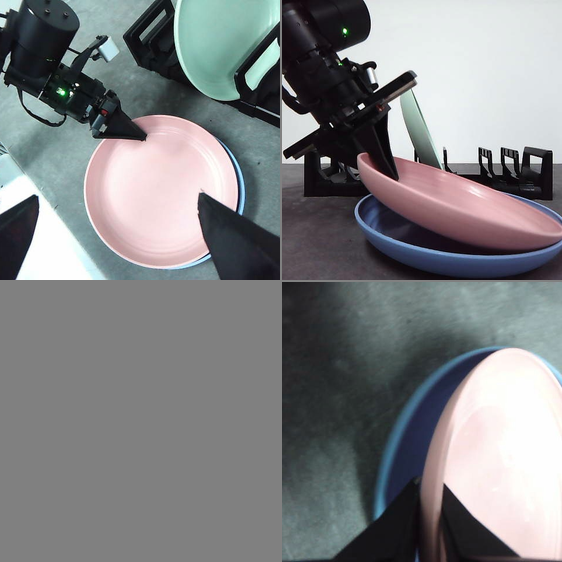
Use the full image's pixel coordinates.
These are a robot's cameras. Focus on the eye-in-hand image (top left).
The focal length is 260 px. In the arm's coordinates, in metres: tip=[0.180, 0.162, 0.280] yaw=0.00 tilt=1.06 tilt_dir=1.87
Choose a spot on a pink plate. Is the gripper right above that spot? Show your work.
Pink plate: pixel (160, 186)
Spot straight below the gripper: (219, 279)
Gap right in the image ≈ -0.054 m
Gap up in the image ≈ 0.121 m
Image right, in the arm's axes = (cos(yaw), sin(yaw)) = (cos(0.00), sin(0.00)) = (1.000, 0.000)
Image up, in the arm's axes = (-sin(yaw), cos(yaw)) = (0.000, 1.000)
Move = gap right × image right + gap up × image up = -0.054 × (1.000, 0.000) + 0.121 × (0.000, 1.000) = (-0.054, 0.121) m
New position = tip + move = (0.180, 0.162) + (-0.054, 0.121) = (0.126, 0.283) m
Distance to move = √((-0.054)² + 0.121²) = 0.133 m
Lined up (within 0.02 m)? 0.133 ≥ 0.02, so no
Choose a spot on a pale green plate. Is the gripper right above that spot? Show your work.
Pale green plate: pixel (225, 41)
Spot straight below the gripper: (219, 279)
Gap right in the image ≈ 0.083 m
Gap up in the image ≈ 0.284 m
Image right, in the arm's axes = (cos(yaw), sin(yaw)) = (cos(0.00), sin(0.00)) = (1.000, 0.000)
Image up, in the arm's axes = (-sin(yaw), cos(yaw)) = (0.000, 1.000)
Move = gap right × image right + gap up × image up = 0.083 × (1.000, 0.000) + 0.284 × (0.000, 1.000) = (0.083, 0.284) m
New position = tip + move = (0.180, 0.162) + (0.083, 0.284) = (0.263, 0.446) m
Distance to move = √(0.083² + 0.284²) = 0.296 m
Lined up (within 0.02 m)? 0.296 ≥ 0.02, so no
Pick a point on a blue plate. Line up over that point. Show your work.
Blue plate: pixel (241, 186)
Spot straight below the gripper: (219, 279)
Gap right in the image ≈ 0.051 m
Gap up in the image ≈ 0.097 m
Image right, in the arm's axes = (cos(yaw), sin(yaw)) = (cos(0.00), sin(0.00)) = (1.000, 0.000)
Image up, in the arm's axes = (-sin(yaw), cos(yaw)) = (0.000, 1.000)
Move = gap right × image right + gap up × image up = 0.051 × (1.000, 0.000) + 0.097 × (0.000, 1.000) = (0.051, 0.097) m
New position = tip + move = (0.180, 0.162) + (0.051, 0.097) = (0.231, 0.259) m
Distance to move = √(0.051² + 0.097²) = 0.110 m
Lined up before moving (within 0.02 m)? 0.110 ≥ 0.02, so no
